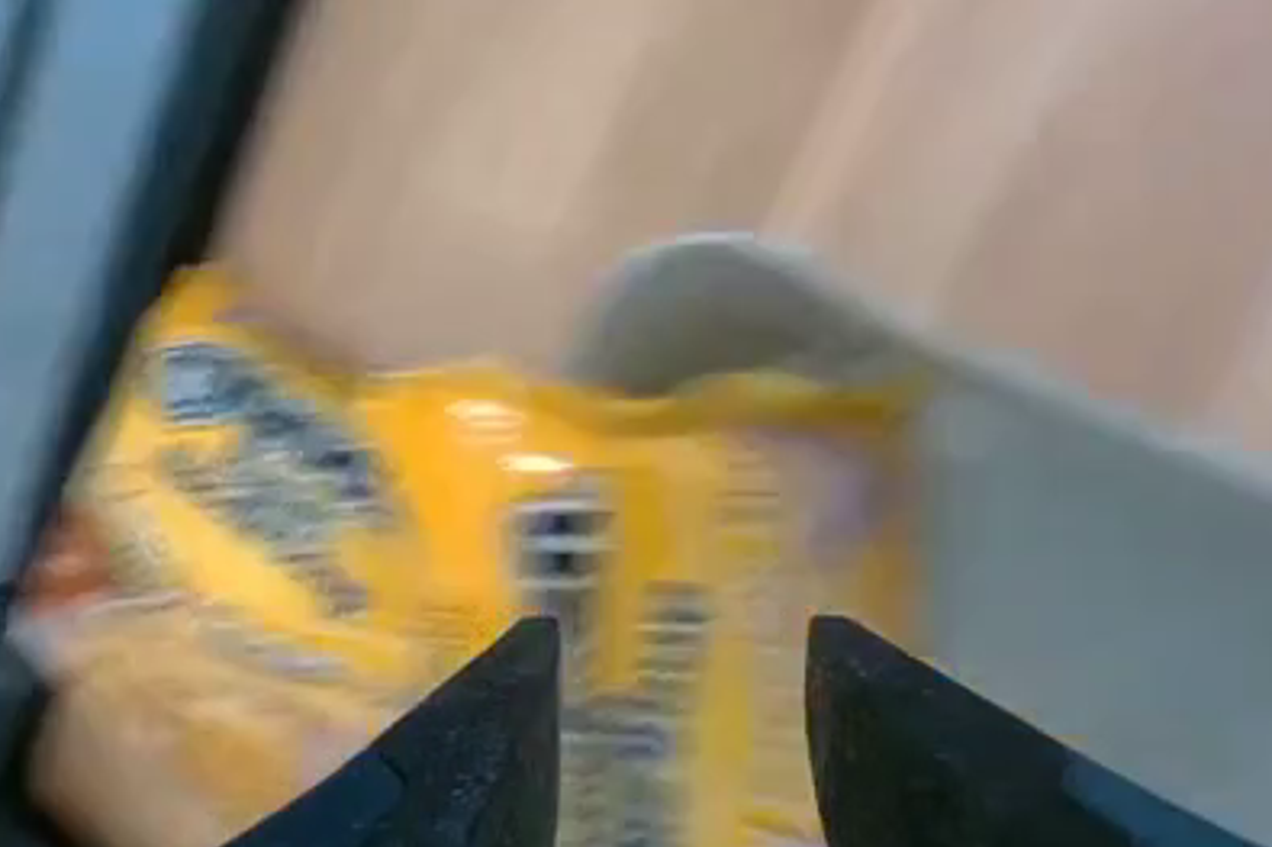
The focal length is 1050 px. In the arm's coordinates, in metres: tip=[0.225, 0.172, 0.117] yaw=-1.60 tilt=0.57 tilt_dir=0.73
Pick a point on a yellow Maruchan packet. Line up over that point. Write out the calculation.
Yellow Maruchan packet: at (320, 526)
Where the gripper would land: (867, 591)
Error right in the image ≈ -0.121 m
Error up in the image ≈ 0.014 m
Image right, in the arm's axes = (cos(yaw), sin(yaw)) = (cos(-1.60), sin(-1.60)) = (-0.029, -1.000)
Image up, in the arm's axes = (-sin(yaw), cos(yaw)) = (1.000, -0.029)
Move = error right · image right + error up · image up = -0.121 · (-0.029, -1.000) + 0.014 · (1.000, -0.029) = (0.018, 0.121) m
Goal = tip + move = (0.225, 0.172) + (0.018, 0.121) = (0.243, 0.293) m
Distance to move = √(0.018² + 0.121²) = 0.122 m
Already lined up (within 0.02 m)? 0.122 ≥ 0.02, so no
